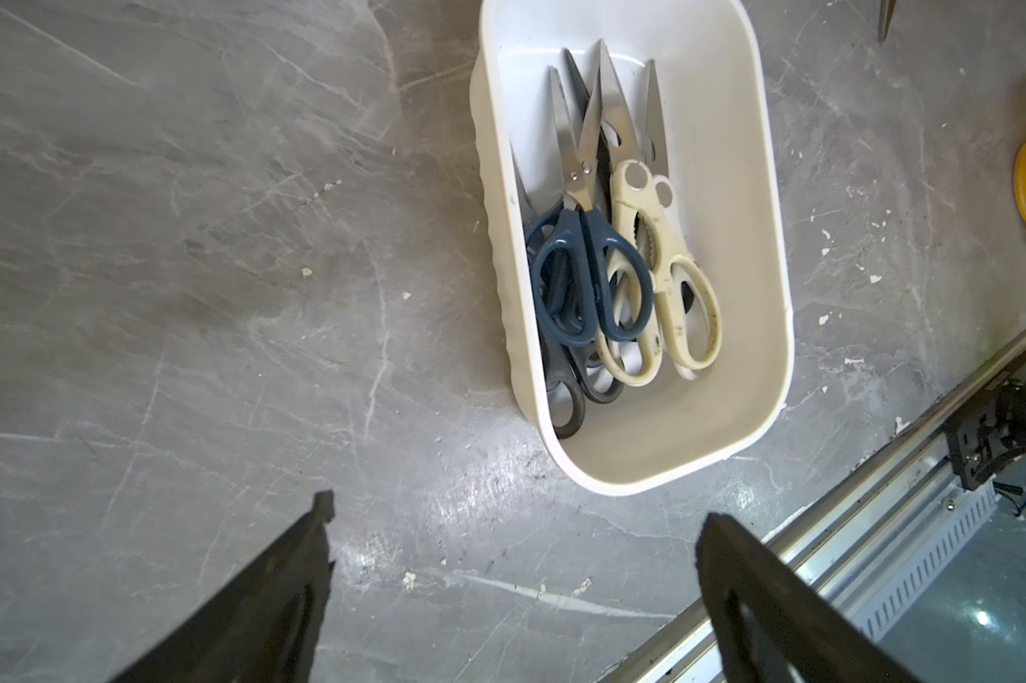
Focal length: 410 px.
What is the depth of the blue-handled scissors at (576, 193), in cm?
23.6
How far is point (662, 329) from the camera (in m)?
0.24
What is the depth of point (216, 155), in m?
0.19
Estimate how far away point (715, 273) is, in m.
0.27
